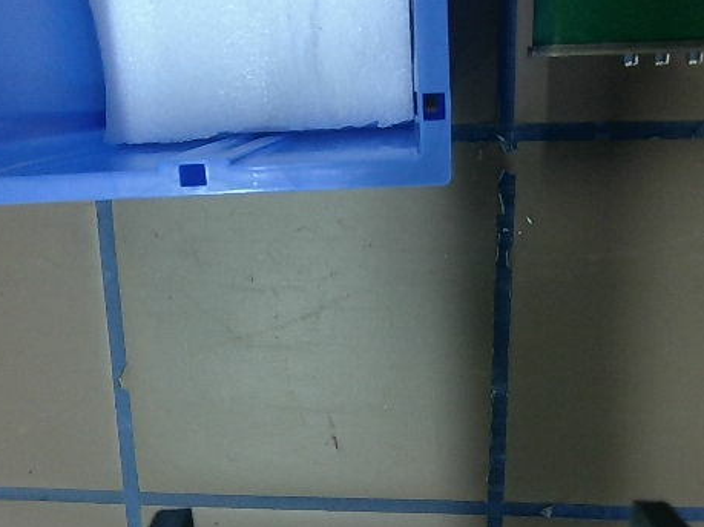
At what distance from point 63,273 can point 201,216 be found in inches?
3.82

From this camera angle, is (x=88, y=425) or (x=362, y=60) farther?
(x=88, y=425)

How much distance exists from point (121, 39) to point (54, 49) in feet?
0.126

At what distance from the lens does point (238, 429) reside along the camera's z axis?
1.504 ft

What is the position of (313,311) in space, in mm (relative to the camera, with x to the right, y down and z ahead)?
(-24, 30, 436)

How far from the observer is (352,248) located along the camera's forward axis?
1.393ft

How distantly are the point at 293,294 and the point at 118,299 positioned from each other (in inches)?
4.35

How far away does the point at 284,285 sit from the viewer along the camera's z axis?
43.3 centimetres

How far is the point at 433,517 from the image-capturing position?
1.516 feet

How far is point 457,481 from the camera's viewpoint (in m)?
0.455

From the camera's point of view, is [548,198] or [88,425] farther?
[88,425]

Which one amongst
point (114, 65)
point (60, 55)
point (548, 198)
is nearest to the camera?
point (60, 55)

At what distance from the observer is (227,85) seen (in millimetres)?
377

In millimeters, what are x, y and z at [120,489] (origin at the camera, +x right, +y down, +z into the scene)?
(-155, 152, 476)

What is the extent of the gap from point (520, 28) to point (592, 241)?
5.00 inches

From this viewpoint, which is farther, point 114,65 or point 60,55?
point 114,65

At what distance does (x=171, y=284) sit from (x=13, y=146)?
5.76 inches

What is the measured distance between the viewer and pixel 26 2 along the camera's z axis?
327 mm

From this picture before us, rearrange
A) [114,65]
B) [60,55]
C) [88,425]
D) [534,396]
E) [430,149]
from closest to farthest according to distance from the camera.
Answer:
[430,149] < [60,55] < [114,65] < [534,396] < [88,425]

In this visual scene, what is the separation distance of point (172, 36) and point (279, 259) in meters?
0.139

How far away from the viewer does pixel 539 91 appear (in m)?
0.395

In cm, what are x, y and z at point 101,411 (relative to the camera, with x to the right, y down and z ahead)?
(-16.3, 9.7, 46.3)

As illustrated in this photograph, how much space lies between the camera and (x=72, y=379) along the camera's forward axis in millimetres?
459
